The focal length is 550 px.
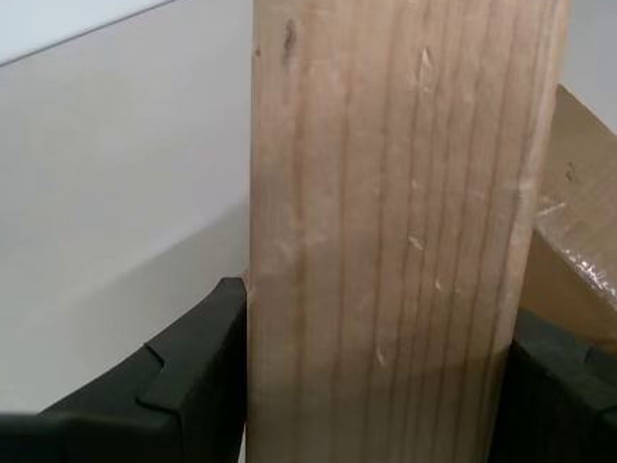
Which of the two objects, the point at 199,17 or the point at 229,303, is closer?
the point at 229,303

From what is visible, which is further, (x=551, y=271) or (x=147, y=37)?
(x=147, y=37)

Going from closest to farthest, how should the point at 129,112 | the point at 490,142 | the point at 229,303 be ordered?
the point at 490,142 → the point at 229,303 → the point at 129,112

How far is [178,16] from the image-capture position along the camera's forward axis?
54.1 cm

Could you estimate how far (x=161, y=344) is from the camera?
7.4 cm

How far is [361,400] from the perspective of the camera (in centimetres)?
7.9

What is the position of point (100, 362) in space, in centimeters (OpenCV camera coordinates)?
(-15.3, 9.6, 40.3)

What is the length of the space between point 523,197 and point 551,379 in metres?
0.023

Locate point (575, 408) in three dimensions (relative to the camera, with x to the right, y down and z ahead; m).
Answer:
(0.030, 0.020, 0.064)

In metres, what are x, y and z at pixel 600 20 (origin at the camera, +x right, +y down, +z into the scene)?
(0.355, -0.257, 0.662)

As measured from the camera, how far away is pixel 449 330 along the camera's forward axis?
0.076 meters

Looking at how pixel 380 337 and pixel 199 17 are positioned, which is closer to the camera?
pixel 380 337

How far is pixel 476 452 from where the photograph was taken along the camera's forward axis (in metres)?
0.083

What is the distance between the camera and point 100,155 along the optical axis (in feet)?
1.530

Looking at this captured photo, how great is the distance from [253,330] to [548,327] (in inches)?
1.72

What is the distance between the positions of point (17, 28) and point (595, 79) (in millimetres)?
601

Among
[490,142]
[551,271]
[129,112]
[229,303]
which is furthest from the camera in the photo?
[129,112]

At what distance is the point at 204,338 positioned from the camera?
7.6 cm

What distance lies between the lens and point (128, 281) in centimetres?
42.9

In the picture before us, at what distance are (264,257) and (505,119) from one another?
0.035 m

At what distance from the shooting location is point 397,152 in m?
0.068

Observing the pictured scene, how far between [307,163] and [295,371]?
0.095 ft

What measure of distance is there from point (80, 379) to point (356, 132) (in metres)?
0.389
